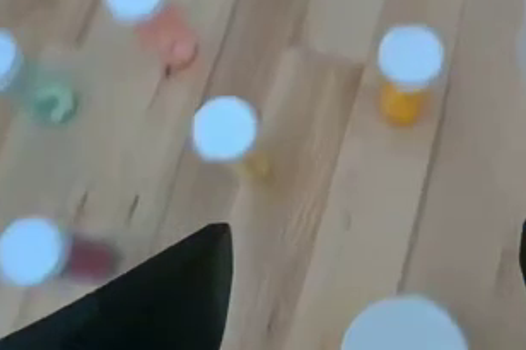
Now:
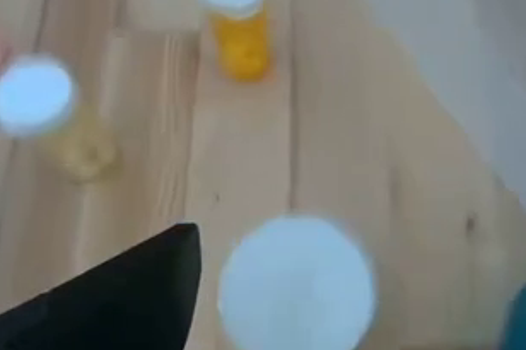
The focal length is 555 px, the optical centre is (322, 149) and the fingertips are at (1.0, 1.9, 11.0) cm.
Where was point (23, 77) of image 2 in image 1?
[217, 109]
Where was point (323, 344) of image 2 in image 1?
out of view
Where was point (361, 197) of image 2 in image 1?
[473, 262]
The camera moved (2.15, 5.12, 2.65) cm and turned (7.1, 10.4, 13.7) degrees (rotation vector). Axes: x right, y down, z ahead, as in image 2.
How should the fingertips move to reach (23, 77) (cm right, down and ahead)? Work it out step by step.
In image 1: (217, 109)
Lens distortion: small
Without the rotation = (217, 109) rotated by (-7.1, -10.4, -13.7) degrees = (110, 217)
Parallax in y = 217 - 77 = 140 px
Pixels from centre = 217 - 149 = 68 px
Depth = (focal length * move down - pixels from centre * move ahead) / parallax = (555 * 5.12 - 68 * 2.65) / 140 = (2841.6 - 180.2) / 140 = 2661.4 / 140 = 19.0 cm
Right of the camera ≈ -10.4 cm
Down from the camera ≈ -2.5 cm
Offset = (right, down, depth) - fingertips = (-10.4, -2.5, 19.0) - (1.0, 1.9, 11.0) = (-11.4, -4.4, 8.0) cm
Between the fingers? no
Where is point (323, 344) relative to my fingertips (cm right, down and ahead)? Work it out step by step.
In image 1: out of view, so can't triangulate
Estimated depth ≈ 15.3 cm
Right of the camera = (x - centre x) * depth / focal length = (323 - 322) * 15.3 / 555 = 0.0 cm
Down from the camera = (y - centre y) * depth / focal length = (344 - 149) * 15.3 / 555 = 5.4 cm
Offset = (right, down, depth) - fingertips = (0.0, 5.4, 15.3) - (1.0, 1.9, 11.0) = (-1.0, 3.5, 4.3) cm
Between the fingers? no
